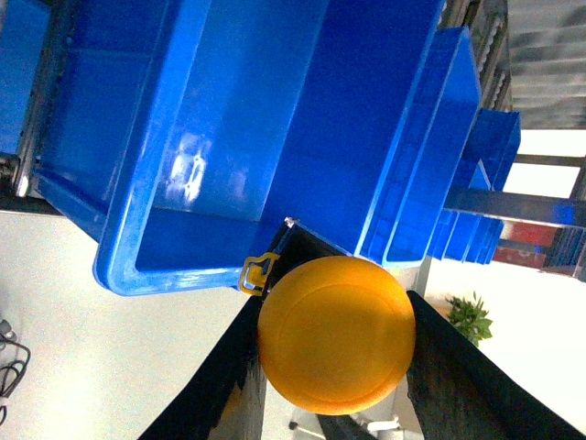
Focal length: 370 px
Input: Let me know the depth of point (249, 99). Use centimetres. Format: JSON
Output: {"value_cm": 45.6}
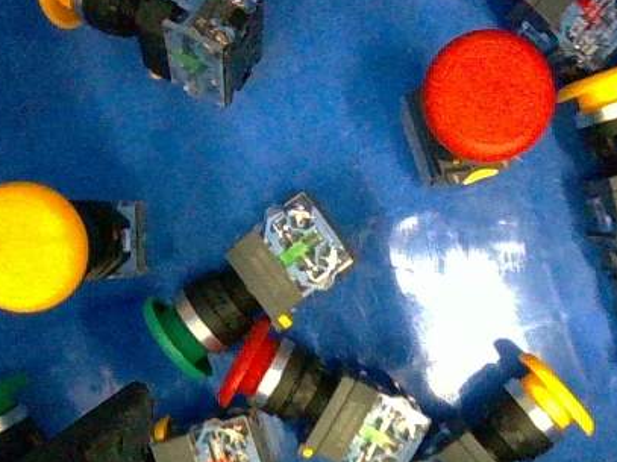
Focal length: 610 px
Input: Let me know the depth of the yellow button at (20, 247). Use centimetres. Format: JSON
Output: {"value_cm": 17.8}
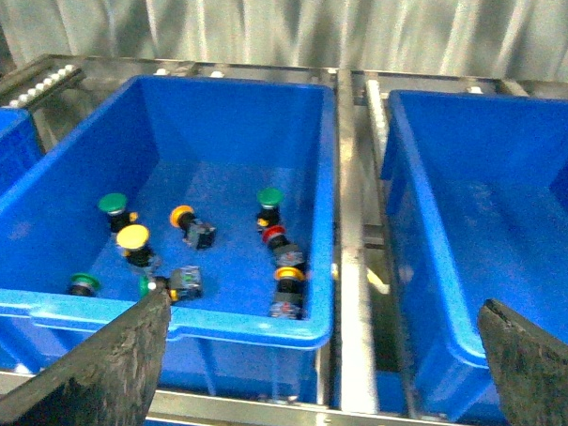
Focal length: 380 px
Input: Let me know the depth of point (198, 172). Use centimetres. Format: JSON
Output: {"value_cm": 73.4}
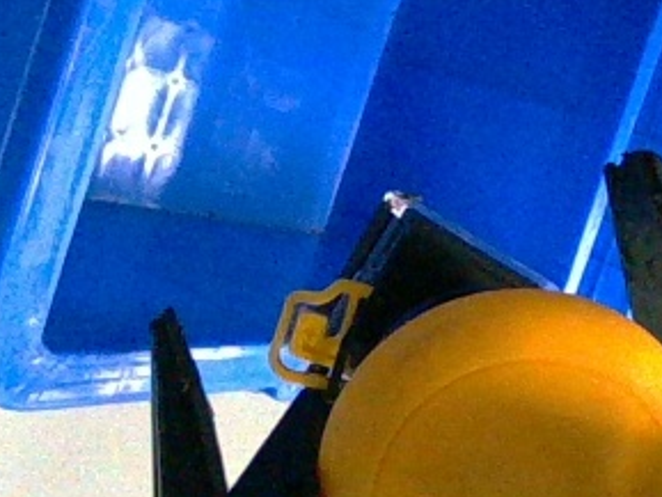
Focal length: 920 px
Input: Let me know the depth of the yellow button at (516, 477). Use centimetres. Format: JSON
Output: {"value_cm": 8.0}
